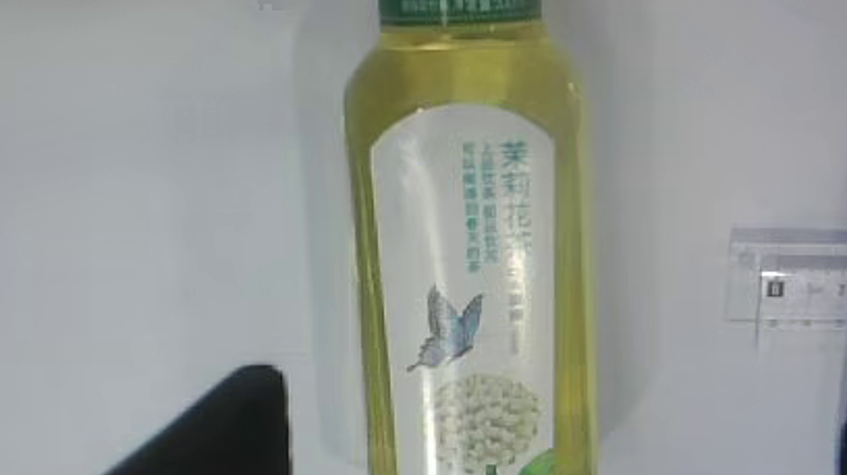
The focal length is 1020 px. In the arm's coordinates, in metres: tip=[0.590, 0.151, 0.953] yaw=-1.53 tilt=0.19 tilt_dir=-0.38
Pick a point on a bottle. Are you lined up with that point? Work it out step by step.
Bottle: pixel (461, 106)
Where the gripper would land: (520, 199)
Error right in the picture: about -0.014 m
Error up in the picture: about 0.023 m
Picture right, in the arm's axes = (cos(yaw), sin(yaw)) = (cos(-1.53), sin(-1.53)) = (0.041, -0.999)
Picture up, in the arm's axes = (-sin(yaw), cos(yaw)) = (0.999, 0.041)
Move = error right * picture right + error up * picture up = -0.014 * (0.041, -0.999) + 0.023 * (0.999, 0.041) = (0.022, 0.015) m
Target = tip + move = (0.590, 0.151) + (0.022, 0.015) = (0.612, 0.166) m
Length of the move = sqrt(0.022^2 + 0.015^2) = 0.027 m
Lined up (within 0.02 m)? 0.027 >= 0.02, so no
